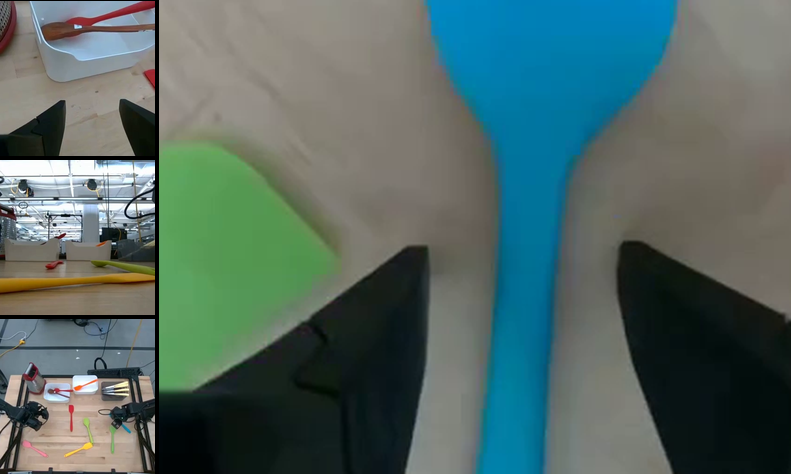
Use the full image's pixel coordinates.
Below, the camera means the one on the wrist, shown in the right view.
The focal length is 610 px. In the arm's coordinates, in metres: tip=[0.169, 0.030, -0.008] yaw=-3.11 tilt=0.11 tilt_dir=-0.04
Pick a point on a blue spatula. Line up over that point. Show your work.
Blue spatula: at (555, 32)
Spot straight below the gripper: (522, 268)
Error right in the picture ≈ 0.003 m
Error up in the picture ≈ 0.042 m
Picture right, in the arm's axes = (cos(yaw), sin(yaw)) = (cos(-3.11), sin(-3.11)) = (-1.000, -0.032)
Picture up, in the arm's axes = (-sin(yaw), cos(yaw)) = (0.032, -1.000)
Move = error right × picture right + error up × picture up = 0.003 × (-1.000, -0.032) + 0.042 × (0.032, -1.000) = (-0.002, -0.042) m
Target = tip + move = (0.169, 0.030) + (-0.002, -0.042) = (0.167, -0.012) m
Distance to move = √((-0.002)² + (-0.042)²) = 0.042 m
Lined up already (within 0.02 m)? 0.042 ≥ 0.02, so no
